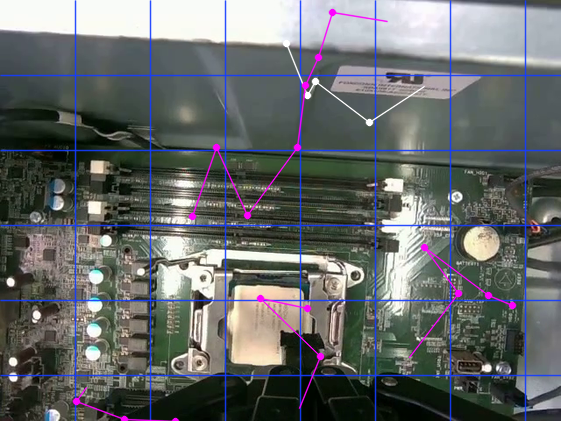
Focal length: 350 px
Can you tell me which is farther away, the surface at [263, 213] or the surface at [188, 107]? The surface at [263, 213]
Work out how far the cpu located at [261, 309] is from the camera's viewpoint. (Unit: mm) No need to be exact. Approximately 185 mm
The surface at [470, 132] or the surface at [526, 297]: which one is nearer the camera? The surface at [470, 132]
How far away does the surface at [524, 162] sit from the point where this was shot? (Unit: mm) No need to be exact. Approximately 168 mm
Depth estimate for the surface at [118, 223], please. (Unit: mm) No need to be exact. Approximately 184 mm
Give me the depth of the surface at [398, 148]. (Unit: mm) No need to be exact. Approximately 153 mm
